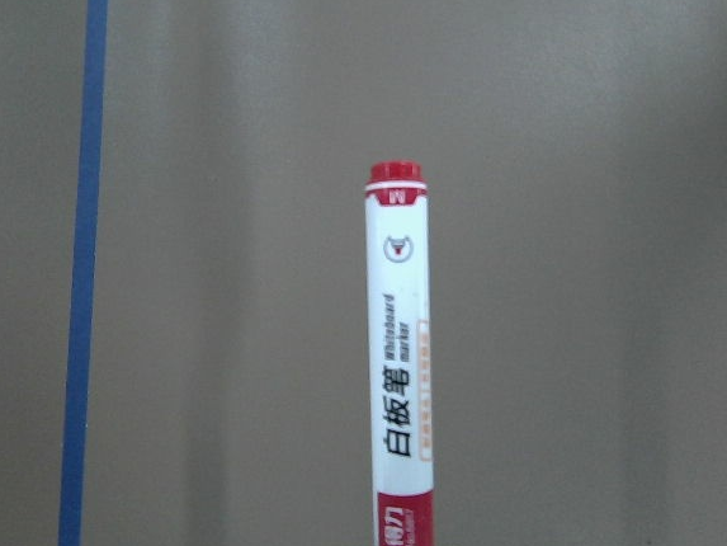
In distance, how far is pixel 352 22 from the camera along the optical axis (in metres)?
0.286

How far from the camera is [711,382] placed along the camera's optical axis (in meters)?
0.290

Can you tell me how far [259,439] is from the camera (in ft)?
0.909

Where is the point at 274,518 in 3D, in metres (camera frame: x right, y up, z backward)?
(-0.042, -0.115, -0.276)

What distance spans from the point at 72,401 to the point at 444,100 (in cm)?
22.6

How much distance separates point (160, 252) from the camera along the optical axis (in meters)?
0.277

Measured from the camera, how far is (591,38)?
29.2cm

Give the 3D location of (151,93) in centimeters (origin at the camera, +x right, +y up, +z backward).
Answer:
(-10.1, 8.6, -28.0)

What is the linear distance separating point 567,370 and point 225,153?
0.195 m

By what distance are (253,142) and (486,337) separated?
146 millimetres

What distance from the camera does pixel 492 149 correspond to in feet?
0.943

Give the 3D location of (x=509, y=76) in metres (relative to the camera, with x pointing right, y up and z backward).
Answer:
(0.072, 0.096, -0.289)

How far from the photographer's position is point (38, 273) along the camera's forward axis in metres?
0.274

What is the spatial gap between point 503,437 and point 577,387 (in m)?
0.044

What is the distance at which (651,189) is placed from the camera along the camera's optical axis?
291mm

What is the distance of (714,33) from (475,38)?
0.403 feet

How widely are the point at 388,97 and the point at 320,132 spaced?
3.8 cm

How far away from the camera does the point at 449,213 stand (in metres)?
0.285
